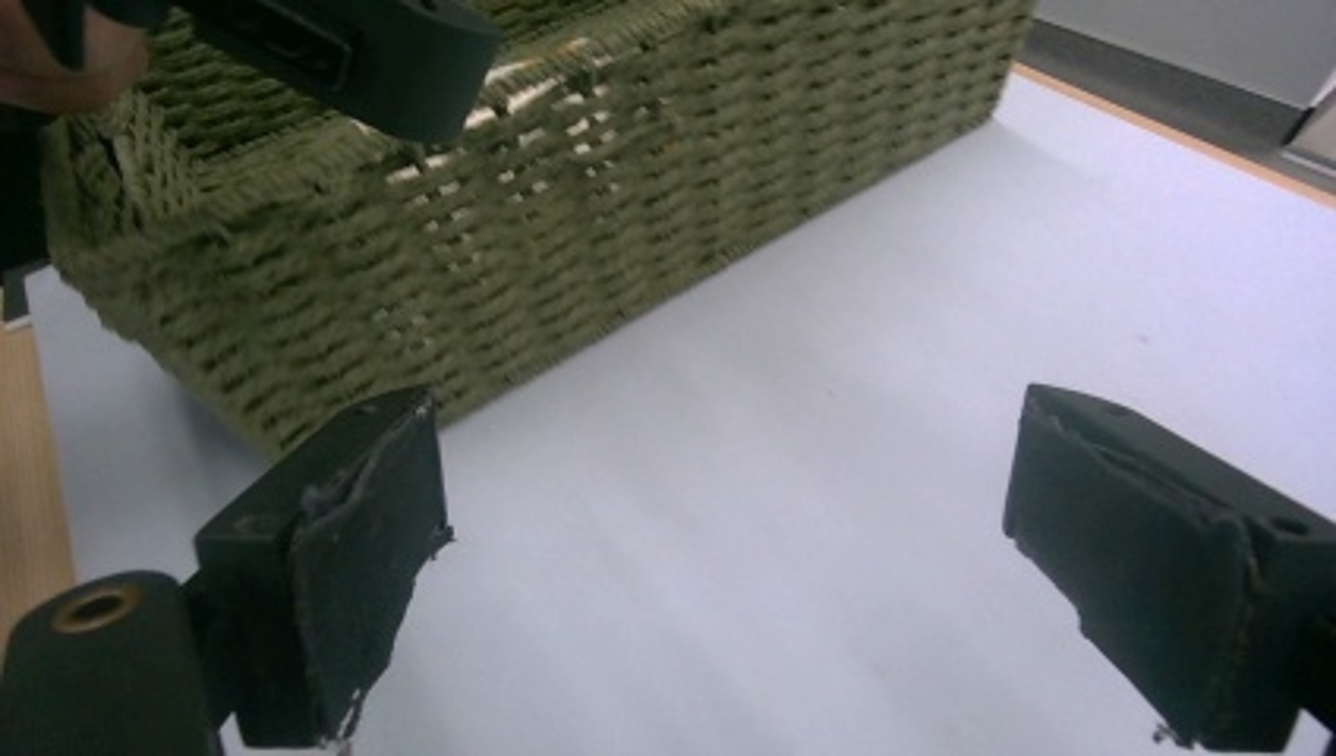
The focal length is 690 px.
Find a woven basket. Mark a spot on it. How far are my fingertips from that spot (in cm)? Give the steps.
Where the fingertips would meet: at (721, 417), depth ≈ 11.2 cm
Woven basket: at (332, 263), depth ≈ 19.3 cm
Forward = object depth - fingertip depth = 19.3 - 11.2 = 8.1 cm
Right of the fingertips ≈ -10.3 cm
Down from the fingertips ≈ -3.9 cm
Distance = √(forward² + right² + down²) = √(8.1² + (-10.3)² + (-3.9)²) = 13.7 cm
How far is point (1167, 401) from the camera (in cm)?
25.1
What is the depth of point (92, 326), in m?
0.315
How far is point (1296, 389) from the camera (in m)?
0.250
